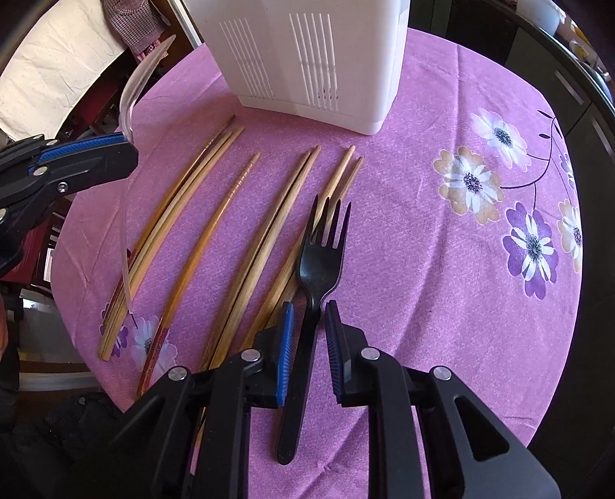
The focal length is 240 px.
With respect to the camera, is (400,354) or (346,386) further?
(400,354)

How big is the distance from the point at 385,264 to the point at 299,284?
0.051 metres

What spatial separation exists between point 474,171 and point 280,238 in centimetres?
15.6

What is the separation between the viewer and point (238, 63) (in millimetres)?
128

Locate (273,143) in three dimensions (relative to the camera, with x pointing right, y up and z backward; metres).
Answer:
(-0.025, 0.085, -0.169)

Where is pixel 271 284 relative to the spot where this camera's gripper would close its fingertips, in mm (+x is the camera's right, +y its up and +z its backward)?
(-21, 18, -11)

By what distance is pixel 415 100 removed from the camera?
0.538ft

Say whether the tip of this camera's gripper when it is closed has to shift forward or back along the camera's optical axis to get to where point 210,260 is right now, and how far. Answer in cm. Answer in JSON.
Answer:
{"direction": "forward", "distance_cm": 2.2}

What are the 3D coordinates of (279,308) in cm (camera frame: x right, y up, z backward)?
(-1.5, -3.2, -13.5)

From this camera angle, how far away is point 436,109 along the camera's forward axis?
158 mm

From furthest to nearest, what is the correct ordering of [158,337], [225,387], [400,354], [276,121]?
1. [276,121]
2. [158,337]
3. [400,354]
4. [225,387]

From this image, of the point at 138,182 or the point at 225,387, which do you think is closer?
the point at 225,387

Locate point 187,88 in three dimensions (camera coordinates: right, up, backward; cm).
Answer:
(-15.2, 21.4, -22.2)

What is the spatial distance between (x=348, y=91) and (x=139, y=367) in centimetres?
25.2

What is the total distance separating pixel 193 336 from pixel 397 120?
22.2 cm

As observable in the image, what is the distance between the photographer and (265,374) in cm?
7.4

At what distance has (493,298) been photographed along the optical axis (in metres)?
0.116

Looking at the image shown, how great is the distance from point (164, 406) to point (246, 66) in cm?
19.9

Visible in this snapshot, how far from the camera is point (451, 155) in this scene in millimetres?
145

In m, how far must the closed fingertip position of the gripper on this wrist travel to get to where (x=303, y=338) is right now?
0.012

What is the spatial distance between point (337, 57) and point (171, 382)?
6.67 inches

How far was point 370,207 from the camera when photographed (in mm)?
144

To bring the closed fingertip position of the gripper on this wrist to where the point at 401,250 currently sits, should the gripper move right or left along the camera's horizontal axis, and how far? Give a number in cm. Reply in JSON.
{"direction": "right", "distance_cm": 5.6}

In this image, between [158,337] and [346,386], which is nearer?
[346,386]

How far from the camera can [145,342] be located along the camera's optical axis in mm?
143

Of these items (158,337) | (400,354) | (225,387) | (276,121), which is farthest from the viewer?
(276,121)

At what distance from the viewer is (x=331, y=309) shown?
0.113 meters
